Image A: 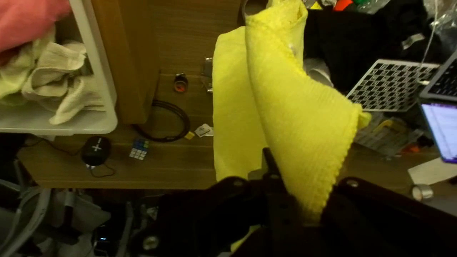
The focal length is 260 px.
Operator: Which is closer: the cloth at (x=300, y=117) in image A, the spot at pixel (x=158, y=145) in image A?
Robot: the cloth at (x=300, y=117) in image A
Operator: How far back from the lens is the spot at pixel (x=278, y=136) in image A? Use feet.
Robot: 0.4 ft
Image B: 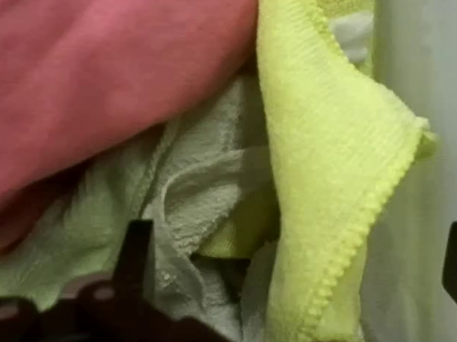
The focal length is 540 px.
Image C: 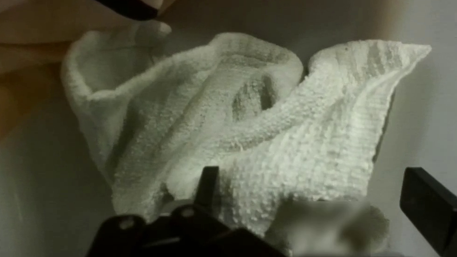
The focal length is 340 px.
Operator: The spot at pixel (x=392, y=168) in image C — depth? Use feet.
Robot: 0.7 ft
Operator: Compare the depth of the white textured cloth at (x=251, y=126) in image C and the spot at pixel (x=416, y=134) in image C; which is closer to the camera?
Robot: the white textured cloth at (x=251, y=126) in image C
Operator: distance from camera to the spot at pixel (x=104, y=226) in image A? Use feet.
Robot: 8.1 ft
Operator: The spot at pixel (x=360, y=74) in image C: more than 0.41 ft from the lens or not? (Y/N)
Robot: Y
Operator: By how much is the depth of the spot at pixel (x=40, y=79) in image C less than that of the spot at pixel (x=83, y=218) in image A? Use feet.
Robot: 5.6 ft
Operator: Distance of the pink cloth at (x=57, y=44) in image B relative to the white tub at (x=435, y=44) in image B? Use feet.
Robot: 0.4 ft
